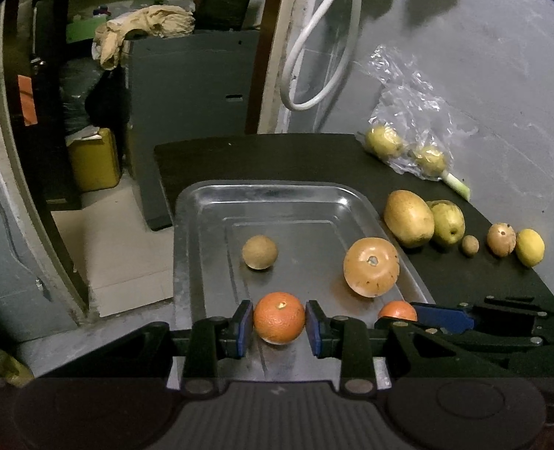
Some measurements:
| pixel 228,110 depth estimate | 40.8 in |
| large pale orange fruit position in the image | 371,267 |
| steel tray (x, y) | 262,189 |
